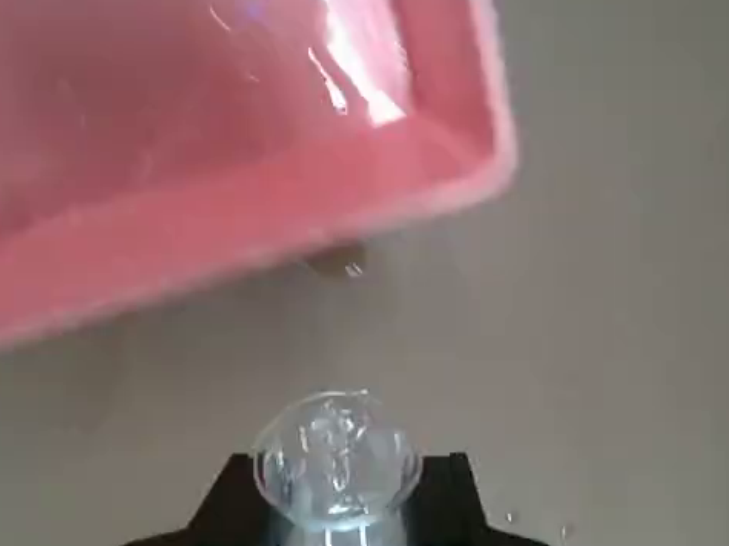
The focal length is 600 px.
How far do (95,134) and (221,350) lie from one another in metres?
0.122

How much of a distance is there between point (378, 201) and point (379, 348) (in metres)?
0.151

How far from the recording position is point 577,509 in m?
0.401

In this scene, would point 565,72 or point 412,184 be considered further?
point 565,72

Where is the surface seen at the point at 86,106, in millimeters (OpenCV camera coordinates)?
(-118, -71, 259)

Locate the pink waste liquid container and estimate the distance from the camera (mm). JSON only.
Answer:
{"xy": [169, 118], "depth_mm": 265}

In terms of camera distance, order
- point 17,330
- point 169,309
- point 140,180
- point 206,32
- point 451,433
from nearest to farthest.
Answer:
point 17,330, point 206,32, point 140,180, point 169,309, point 451,433

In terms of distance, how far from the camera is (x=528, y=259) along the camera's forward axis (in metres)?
0.318

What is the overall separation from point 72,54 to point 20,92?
2.8 centimetres

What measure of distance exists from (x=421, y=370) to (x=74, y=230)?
7.51 inches

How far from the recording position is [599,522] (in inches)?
16.09

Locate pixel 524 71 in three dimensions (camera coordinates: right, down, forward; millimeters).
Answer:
(75, -95, 278)

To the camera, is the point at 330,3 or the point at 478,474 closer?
the point at 330,3

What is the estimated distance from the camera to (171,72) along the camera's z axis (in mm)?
258

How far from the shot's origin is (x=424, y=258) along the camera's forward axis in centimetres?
31.0

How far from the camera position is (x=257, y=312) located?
1.020ft

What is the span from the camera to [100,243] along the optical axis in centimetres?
23.9

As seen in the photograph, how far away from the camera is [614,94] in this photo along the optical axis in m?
0.288
